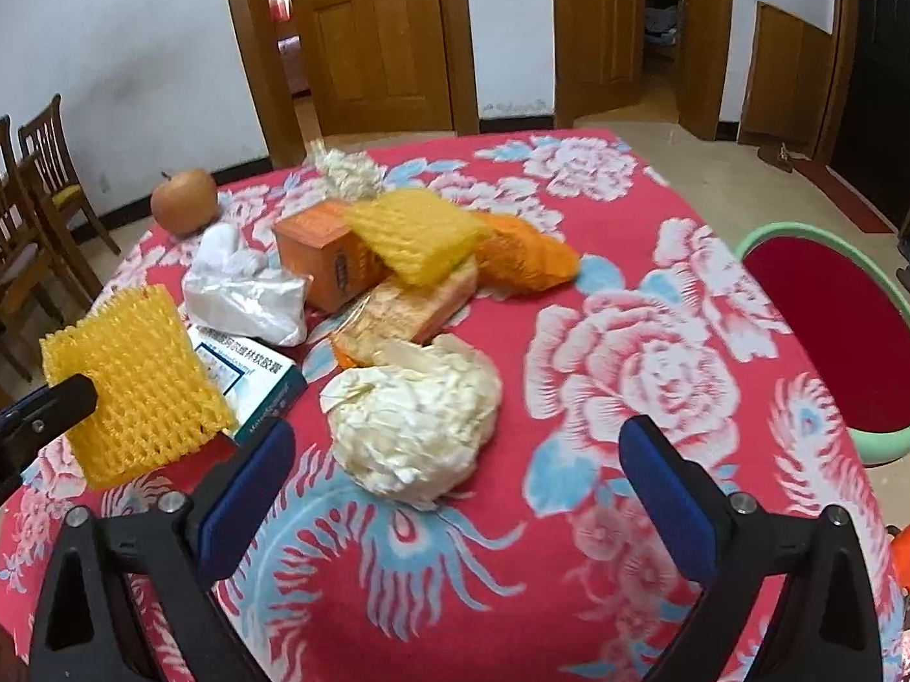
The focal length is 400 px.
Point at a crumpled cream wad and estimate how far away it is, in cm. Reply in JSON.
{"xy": [418, 420], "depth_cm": 12.6}
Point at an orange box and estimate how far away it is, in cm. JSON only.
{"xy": [325, 257], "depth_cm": 19.4}
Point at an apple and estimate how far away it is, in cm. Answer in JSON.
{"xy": [186, 201], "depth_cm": 29.9}
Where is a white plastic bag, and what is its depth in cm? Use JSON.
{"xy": [245, 290], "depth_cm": 18.6}
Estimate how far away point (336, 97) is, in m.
1.86
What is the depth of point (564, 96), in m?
1.59
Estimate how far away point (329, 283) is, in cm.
20.2
